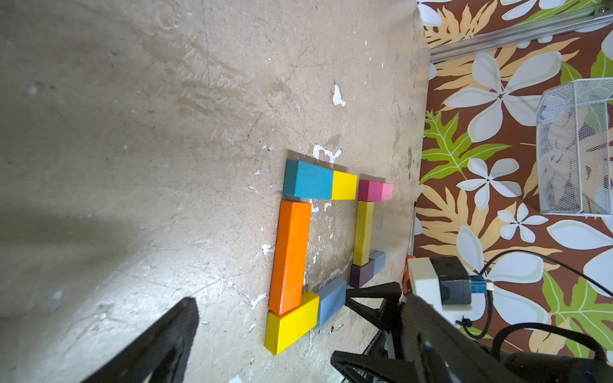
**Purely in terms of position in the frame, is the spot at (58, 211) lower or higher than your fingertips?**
higher

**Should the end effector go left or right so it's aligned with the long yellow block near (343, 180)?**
right

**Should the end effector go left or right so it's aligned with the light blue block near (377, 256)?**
right

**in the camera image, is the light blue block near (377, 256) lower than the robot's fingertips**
no

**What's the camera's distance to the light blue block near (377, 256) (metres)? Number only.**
0.376

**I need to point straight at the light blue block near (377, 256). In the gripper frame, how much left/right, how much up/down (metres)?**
0.129 to the right, 0.181 down

